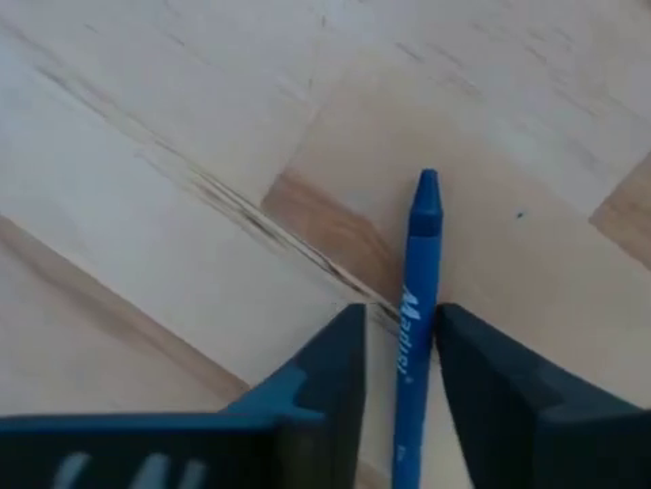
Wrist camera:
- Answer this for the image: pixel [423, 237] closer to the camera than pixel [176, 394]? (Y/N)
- Y
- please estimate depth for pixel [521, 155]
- 9.1 centimetres
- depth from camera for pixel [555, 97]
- 8.7 centimetres
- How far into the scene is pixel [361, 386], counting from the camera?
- 8.4 centimetres
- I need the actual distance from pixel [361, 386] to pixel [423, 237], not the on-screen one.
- 3.4 centimetres
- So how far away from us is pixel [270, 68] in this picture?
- 9.7 centimetres
